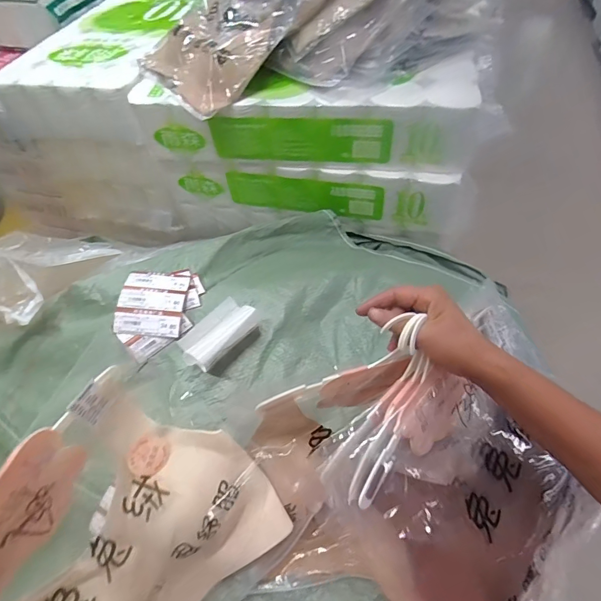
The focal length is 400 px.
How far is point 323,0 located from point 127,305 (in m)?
0.61

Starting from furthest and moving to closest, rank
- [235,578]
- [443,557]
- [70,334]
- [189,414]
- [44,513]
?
[70,334]
[189,414]
[235,578]
[443,557]
[44,513]

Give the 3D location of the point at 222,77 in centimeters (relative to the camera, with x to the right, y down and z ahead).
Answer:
(-13.9, -39.5, 70.4)

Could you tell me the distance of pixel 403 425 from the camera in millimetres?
390

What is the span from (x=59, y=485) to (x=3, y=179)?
1.23 meters

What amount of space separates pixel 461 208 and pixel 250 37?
517 millimetres

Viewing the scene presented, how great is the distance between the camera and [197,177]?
0.90 m

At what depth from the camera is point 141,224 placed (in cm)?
113.4

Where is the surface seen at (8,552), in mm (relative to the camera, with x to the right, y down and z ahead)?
(-238, 206, 323)

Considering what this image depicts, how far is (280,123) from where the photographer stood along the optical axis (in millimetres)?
748

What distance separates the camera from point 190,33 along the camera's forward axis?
0.77 metres

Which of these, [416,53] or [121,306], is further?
[416,53]

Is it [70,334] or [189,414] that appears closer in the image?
[189,414]

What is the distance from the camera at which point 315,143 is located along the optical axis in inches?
30.35

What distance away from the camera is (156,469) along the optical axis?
41.9cm

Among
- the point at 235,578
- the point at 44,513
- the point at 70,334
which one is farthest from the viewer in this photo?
the point at 70,334

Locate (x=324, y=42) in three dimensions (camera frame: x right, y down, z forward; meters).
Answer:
(0.043, -0.456, 0.702)

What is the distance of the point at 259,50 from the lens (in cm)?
69.6

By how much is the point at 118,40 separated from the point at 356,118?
64.9 centimetres

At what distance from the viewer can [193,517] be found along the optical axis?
415 mm

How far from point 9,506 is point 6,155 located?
1.16 meters

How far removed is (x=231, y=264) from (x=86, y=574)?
18.34 inches

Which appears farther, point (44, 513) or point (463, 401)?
point (463, 401)
